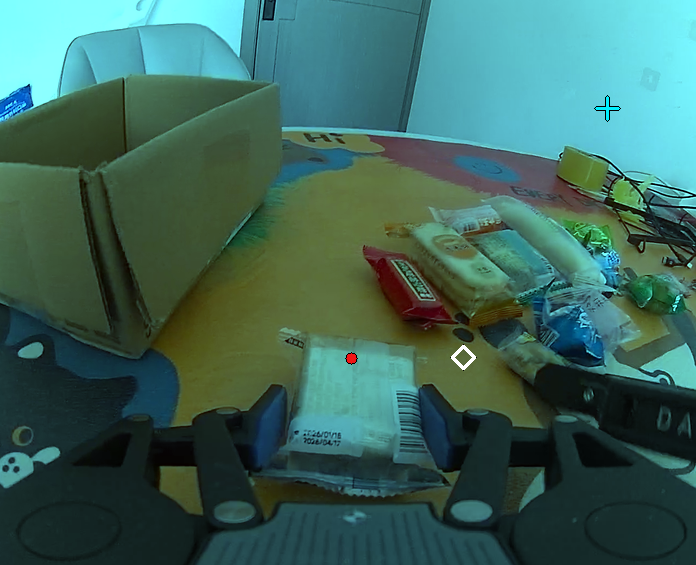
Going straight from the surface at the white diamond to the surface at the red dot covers 84 millimetres.
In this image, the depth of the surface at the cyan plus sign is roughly 834 millimetres.
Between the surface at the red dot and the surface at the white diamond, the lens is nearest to the surface at the red dot.
